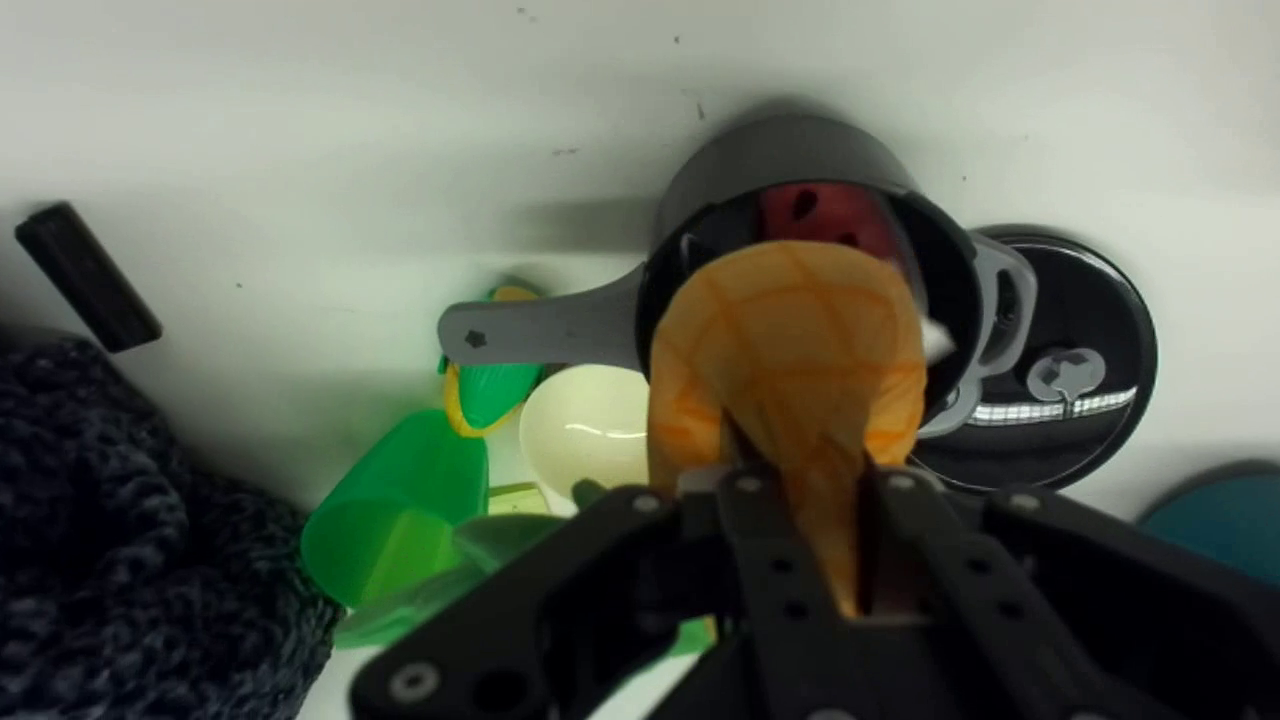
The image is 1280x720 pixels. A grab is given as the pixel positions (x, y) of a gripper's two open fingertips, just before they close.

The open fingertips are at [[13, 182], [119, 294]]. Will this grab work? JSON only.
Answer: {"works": false, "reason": "finger_hits_object"}

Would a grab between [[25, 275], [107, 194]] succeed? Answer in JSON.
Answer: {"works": true}

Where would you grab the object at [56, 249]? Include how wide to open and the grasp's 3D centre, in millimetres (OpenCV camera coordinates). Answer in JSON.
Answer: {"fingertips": [[30, 266], [135, 251]], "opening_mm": 53, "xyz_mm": [-254, -47, 333]}

